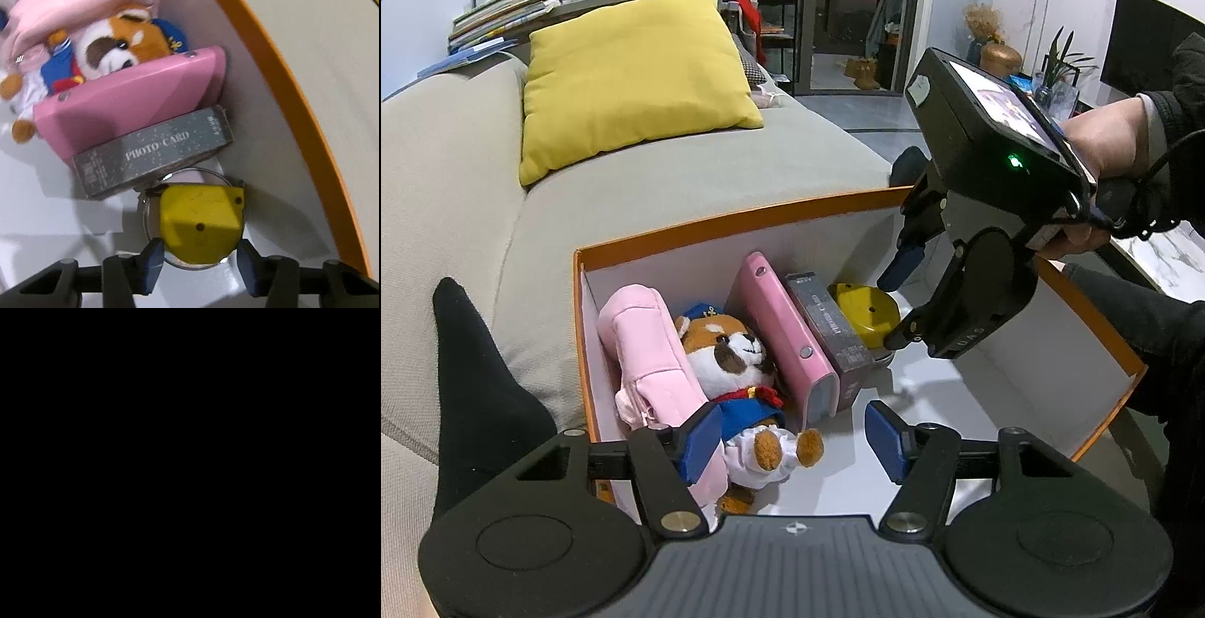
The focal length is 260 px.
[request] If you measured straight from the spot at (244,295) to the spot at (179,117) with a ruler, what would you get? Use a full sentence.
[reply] Measured point to point, the spot at (244,295) and the spot at (179,117) are 5.1 inches apart.
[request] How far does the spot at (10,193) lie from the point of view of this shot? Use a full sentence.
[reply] The range from the camera to the spot at (10,193) is 6.2 inches.
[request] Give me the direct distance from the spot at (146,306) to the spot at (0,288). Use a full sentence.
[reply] A string stretched from the spot at (146,306) to the spot at (0,288) would measure 4.4 inches.
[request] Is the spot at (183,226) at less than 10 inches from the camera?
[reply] yes
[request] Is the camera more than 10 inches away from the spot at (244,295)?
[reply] no
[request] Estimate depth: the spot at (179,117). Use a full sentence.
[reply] The spot at (179,117) appears at a camera distance of 6.2 inches.
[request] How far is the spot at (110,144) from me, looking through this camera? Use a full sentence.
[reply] The spot at (110,144) is at a depth of 5.7 inches.
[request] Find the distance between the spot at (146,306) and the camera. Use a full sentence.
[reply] Seen from the camera, the spot at (146,306) lies at a depth of 6.0 inches.
